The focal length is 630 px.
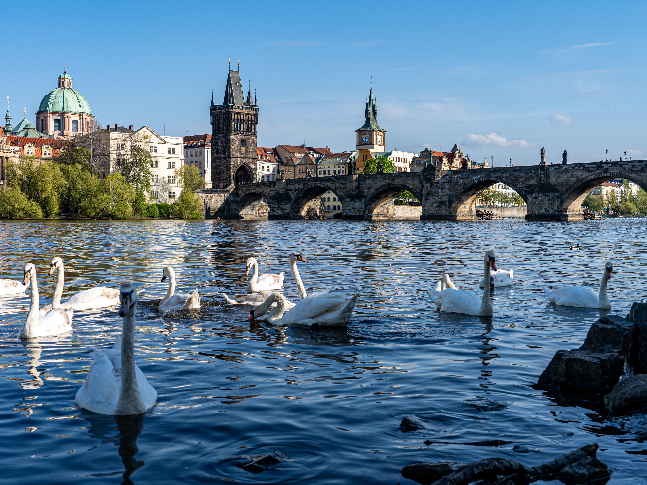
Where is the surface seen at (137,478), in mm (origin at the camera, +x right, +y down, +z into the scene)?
(-1128, 1428, 3807)

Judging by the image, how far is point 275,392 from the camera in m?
5.49

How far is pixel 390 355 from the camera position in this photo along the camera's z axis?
6886mm

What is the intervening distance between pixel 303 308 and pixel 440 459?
4.51m

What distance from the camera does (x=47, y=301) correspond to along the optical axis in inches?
411

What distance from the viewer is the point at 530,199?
6860 cm

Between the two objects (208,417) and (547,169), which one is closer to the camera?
(208,417)

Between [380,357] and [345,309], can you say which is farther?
[345,309]

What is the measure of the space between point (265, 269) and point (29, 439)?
38.5ft

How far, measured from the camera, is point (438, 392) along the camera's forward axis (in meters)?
5.46

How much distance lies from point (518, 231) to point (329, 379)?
38860 millimetres

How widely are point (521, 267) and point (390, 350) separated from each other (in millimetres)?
10968

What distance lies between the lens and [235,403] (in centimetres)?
518

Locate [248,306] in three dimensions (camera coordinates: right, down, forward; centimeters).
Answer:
(-121, 103, 1016)

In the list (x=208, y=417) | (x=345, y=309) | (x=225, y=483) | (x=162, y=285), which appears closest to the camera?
(x=225, y=483)

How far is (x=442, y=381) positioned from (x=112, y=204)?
60.7 m

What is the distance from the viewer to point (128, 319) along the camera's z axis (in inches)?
186

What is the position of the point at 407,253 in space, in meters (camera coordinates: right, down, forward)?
(3.00, 0.40, 22.29)

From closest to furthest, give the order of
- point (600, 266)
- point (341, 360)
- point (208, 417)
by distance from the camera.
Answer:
point (208, 417), point (341, 360), point (600, 266)

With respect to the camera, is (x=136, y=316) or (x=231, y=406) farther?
(x=136, y=316)

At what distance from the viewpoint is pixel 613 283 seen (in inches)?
515

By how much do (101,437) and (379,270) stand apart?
12.1 metres

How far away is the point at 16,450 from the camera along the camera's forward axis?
421 centimetres
